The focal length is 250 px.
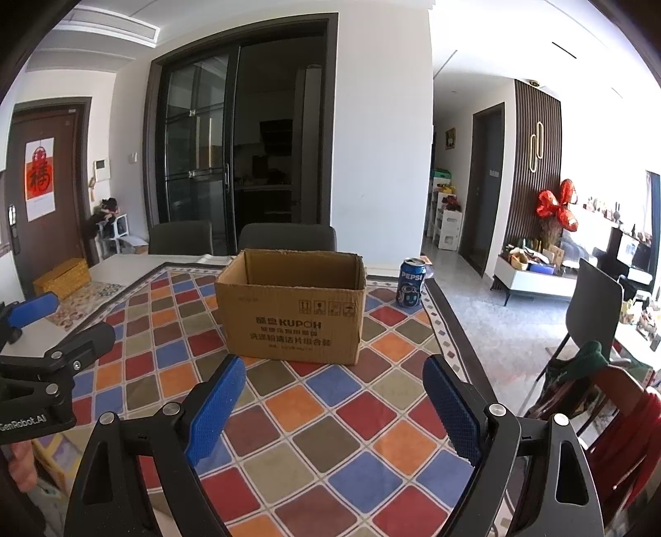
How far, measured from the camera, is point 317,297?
0.36 meters

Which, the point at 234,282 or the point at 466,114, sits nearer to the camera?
the point at 234,282

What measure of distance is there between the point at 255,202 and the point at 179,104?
2.03 m

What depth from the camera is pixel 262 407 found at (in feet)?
1.09

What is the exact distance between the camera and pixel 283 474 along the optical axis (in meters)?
0.24

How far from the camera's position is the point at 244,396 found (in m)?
0.35

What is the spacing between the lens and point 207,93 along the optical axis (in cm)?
131.6

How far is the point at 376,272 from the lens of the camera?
0.80 meters

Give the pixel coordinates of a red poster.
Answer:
[39, 176]

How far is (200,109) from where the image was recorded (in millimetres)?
1378

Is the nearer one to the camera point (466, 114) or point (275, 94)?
point (275, 94)

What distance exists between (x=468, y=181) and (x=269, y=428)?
3.68 m

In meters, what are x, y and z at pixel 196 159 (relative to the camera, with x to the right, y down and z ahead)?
(-1.050, -0.955, 1.571)

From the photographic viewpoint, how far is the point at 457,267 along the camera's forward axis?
2.93 meters

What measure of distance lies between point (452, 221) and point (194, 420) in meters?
3.81

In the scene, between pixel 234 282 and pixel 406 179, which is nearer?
pixel 234 282

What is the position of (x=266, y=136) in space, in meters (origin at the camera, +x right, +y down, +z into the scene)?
(-0.869, -1.901, 2.793)

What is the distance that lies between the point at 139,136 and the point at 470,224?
156.68 inches
